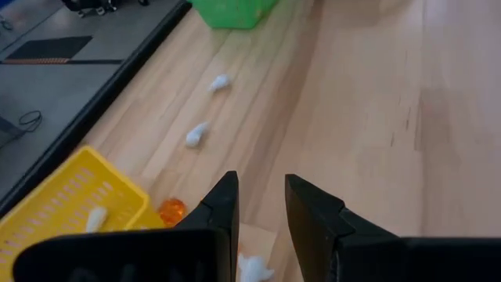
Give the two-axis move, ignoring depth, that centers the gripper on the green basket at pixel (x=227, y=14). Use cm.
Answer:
4.8 centimeters to the left, then 10.7 centimeters up
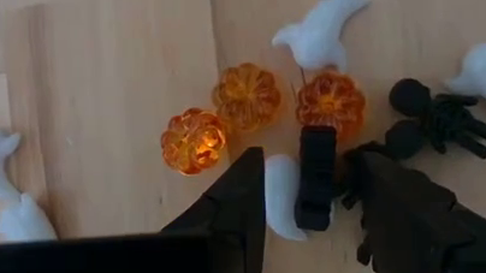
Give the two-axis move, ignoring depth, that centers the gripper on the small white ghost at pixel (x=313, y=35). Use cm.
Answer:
0.5 centimeters to the left, then 3.3 centimeters up
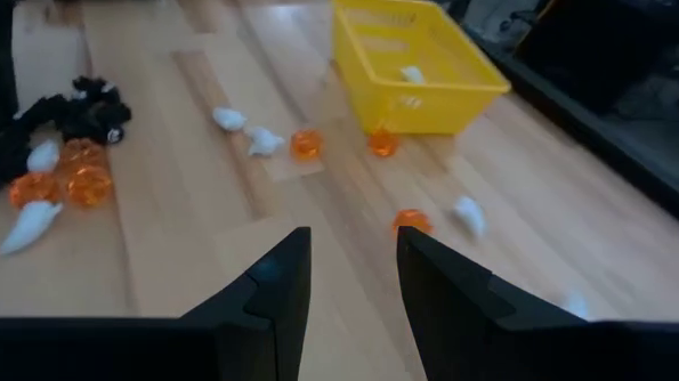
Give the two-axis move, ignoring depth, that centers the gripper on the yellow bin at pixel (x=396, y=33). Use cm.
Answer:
6.9 centimeters to the right, then 6.0 centimeters up
